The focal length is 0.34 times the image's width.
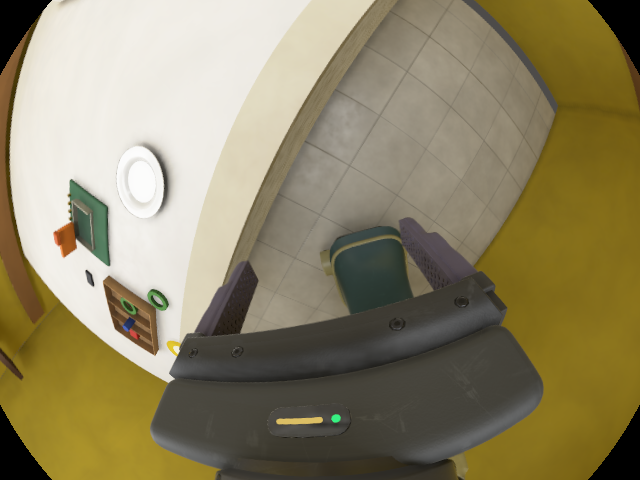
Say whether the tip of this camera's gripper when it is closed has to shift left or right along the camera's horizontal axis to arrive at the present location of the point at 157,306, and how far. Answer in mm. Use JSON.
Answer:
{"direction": "left", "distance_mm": 359}

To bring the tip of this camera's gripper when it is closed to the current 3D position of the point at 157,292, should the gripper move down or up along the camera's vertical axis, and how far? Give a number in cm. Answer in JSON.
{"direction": "down", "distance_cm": 10.0}

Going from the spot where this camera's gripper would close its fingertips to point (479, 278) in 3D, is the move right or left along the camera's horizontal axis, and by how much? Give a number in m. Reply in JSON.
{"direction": "right", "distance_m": 0.061}

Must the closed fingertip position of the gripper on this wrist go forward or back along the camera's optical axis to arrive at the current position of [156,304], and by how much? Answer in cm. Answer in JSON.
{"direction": "forward", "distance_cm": 21.6}

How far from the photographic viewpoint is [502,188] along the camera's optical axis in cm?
104.2

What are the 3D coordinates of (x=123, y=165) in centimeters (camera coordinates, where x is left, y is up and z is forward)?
(31.7, 12.0, 23.3)

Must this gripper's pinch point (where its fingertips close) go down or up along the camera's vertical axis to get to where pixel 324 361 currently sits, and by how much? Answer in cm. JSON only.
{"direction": "down", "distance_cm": 2.3}

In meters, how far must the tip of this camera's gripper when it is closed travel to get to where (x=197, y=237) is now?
0.249

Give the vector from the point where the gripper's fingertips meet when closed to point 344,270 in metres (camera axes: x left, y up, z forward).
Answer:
(-0.100, -0.120, 0.754)

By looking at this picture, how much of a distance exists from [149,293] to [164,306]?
43 millimetres

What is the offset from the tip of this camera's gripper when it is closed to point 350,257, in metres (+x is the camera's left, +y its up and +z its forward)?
(-0.126, -0.065, 0.754)

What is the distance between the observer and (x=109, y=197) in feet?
0.874

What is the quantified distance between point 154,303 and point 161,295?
1.73 inches

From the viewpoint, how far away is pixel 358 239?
90.8 cm

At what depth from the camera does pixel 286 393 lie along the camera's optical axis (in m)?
0.044

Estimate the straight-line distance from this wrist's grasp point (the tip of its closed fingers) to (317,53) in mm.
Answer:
242

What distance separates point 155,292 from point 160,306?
0.142 feet

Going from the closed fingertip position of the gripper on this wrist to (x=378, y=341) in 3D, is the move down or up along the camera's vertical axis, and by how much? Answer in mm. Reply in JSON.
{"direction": "down", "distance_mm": 18}

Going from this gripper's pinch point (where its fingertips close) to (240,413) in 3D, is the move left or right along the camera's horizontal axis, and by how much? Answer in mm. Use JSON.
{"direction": "left", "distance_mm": 23}

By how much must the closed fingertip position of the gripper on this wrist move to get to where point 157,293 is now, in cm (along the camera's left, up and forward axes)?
(33.8, -10.2, 19.8)
